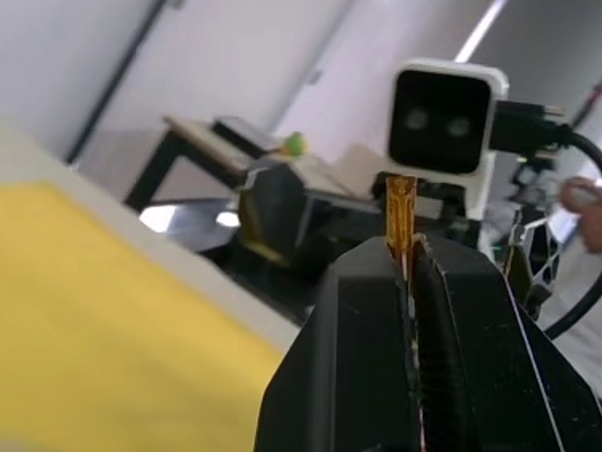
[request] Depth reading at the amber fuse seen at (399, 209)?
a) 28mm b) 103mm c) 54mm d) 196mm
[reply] b
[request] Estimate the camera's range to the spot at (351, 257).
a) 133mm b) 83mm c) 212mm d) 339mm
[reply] b
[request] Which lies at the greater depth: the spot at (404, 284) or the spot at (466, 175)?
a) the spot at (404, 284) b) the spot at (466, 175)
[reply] b
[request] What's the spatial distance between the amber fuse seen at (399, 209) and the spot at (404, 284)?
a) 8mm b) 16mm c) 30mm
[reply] c
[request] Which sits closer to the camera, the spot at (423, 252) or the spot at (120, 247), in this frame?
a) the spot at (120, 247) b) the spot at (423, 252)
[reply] b
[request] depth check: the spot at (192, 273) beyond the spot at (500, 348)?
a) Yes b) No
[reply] a
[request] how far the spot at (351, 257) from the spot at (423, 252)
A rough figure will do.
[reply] 11mm
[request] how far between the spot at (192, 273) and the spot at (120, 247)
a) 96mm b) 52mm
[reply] a
